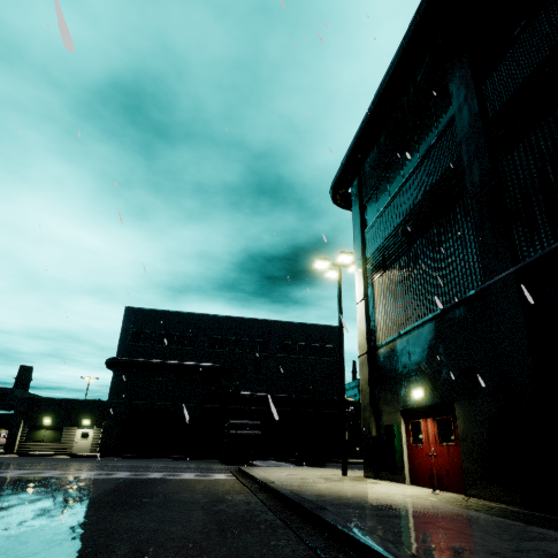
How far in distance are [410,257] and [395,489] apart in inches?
302

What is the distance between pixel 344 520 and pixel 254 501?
14.8ft

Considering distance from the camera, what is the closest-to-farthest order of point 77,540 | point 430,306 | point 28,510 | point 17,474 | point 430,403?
1. point 77,540
2. point 28,510
3. point 430,403
4. point 430,306
5. point 17,474

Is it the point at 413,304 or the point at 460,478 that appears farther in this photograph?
the point at 413,304

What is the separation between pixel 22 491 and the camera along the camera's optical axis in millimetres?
9475

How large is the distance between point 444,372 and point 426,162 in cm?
724

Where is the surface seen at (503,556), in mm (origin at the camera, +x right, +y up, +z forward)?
(2434, -3008, 3704)

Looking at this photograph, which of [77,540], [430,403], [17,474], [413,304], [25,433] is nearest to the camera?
[77,540]

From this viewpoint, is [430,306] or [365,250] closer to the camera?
[430,306]

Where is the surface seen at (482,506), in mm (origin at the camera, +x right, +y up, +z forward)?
(4236, -4744, 7195)

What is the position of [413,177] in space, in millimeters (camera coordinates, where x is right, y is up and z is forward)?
(4990, 3651, 13881)

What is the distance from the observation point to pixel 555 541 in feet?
14.5

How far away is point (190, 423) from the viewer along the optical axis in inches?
1429

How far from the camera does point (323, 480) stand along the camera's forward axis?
12312mm

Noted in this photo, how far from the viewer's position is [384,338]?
14.4 meters

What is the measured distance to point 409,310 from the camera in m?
12.9

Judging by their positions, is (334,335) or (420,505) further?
(334,335)

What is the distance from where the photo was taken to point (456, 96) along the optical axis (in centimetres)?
1152

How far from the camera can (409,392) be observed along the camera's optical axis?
1211 centimetres

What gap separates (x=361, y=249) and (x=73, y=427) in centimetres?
3304

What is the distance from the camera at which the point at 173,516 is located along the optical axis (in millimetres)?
6793

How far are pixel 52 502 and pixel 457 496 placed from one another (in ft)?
31.8

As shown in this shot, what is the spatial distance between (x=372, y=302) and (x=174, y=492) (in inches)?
415
